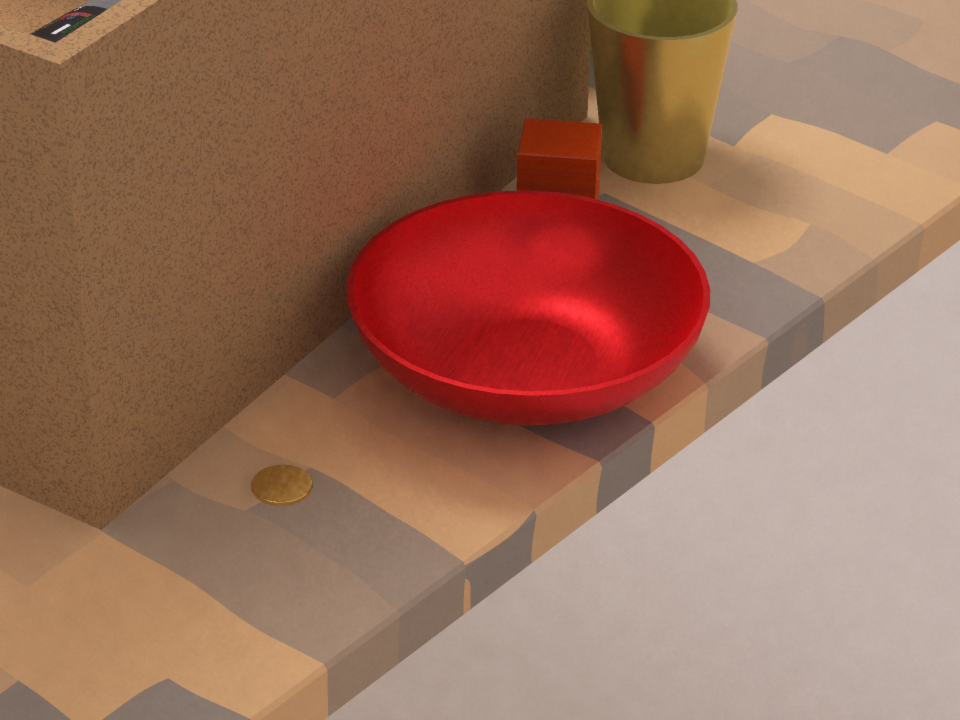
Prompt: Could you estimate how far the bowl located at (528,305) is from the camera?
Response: Approx. 125.2 cm

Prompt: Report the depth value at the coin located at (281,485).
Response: Approx. 114.6 cm

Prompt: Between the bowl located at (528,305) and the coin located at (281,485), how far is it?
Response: Approx. 16.9 cm

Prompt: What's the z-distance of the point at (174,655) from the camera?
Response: Approx. 106.1 cm

